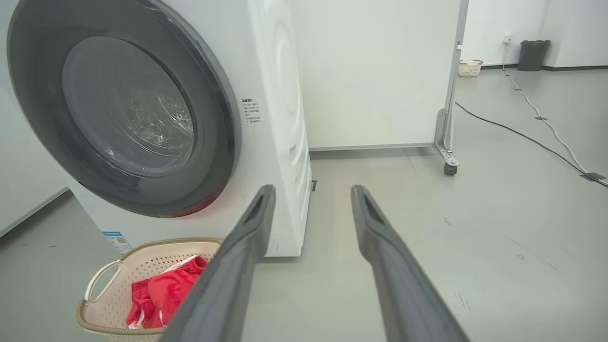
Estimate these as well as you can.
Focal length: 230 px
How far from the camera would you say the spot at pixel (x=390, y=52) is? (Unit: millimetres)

865 mm

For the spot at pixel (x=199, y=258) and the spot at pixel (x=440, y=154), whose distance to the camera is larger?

The spot at pixel (x=440, y=154)

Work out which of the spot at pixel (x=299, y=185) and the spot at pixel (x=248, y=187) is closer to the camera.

The spot at pixel (x=248, y=187)

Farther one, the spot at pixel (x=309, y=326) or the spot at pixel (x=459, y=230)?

The spot at pixel (x=459, y=230)

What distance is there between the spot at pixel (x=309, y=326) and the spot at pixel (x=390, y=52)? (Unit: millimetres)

950 mm

